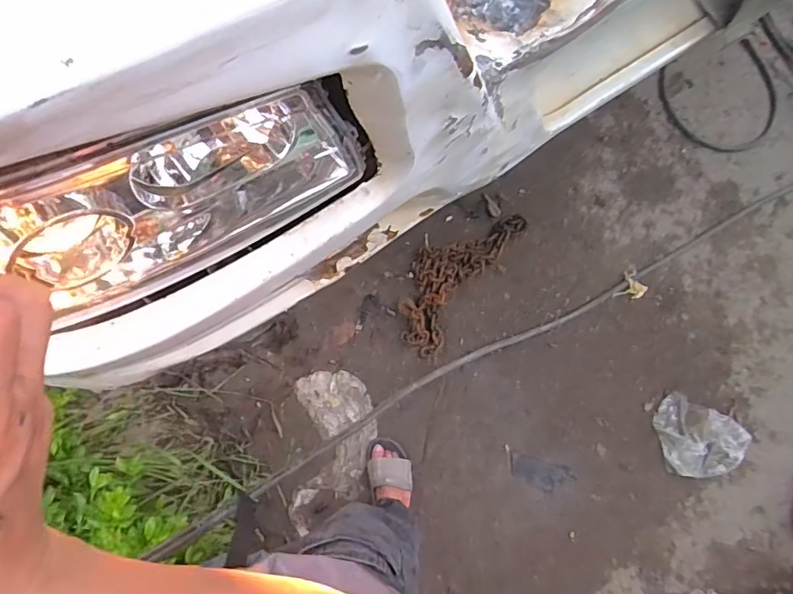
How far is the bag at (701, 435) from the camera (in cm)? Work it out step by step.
Opposite edges: (652, 418), (742, 460)
Actual size ≈ 27.0 cm
Size in pixels = sqrt((742 - 652)^2 + (460 - 418)^2) = 99 px
Focal length ≈ 520 px
Depth = focal length * actual size / size in pixels = 520 * 27.0 / 99 = 141.8 cm
